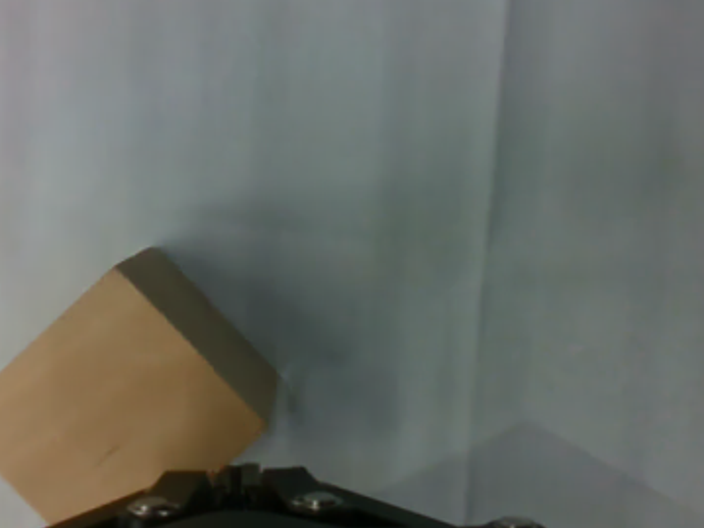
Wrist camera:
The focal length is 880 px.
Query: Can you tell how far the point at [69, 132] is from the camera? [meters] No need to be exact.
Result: about 0.27 meters
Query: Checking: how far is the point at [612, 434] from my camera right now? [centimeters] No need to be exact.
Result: about 30 centimeters
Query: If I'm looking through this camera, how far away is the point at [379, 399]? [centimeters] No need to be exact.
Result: about 29 centimeters
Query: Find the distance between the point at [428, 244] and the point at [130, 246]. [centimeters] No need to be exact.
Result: about 9 centimeters
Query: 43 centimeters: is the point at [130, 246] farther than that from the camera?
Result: nope
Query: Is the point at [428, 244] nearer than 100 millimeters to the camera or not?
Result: nope
